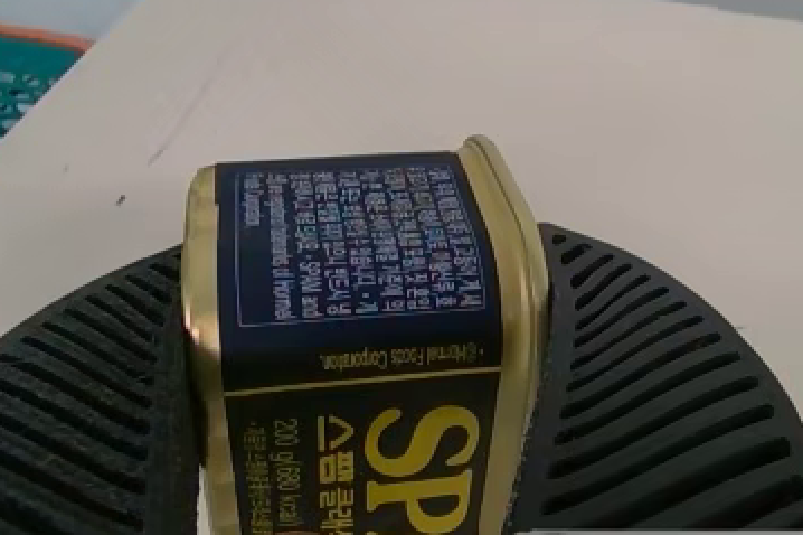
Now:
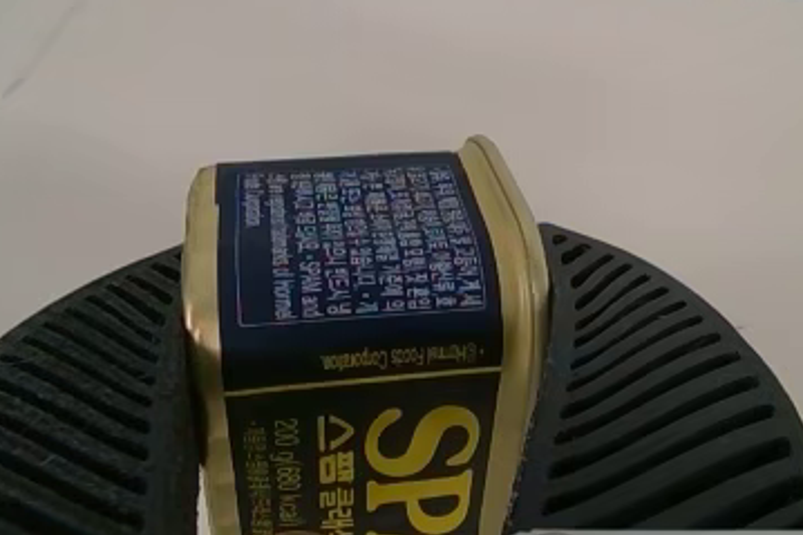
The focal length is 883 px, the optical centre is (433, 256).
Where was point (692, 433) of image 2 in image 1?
on the gripper
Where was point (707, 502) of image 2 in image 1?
on the gripper
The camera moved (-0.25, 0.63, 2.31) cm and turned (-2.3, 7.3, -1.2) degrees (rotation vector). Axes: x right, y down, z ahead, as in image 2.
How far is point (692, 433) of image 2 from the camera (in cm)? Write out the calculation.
Match in image 1: it moves with the camera, so can't triangulate
Depth: about 8.6 cm
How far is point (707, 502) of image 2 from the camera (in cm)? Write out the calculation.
Match in image 1: it moves with the camera, so can't triangulate
Depth: about 7.9 cm
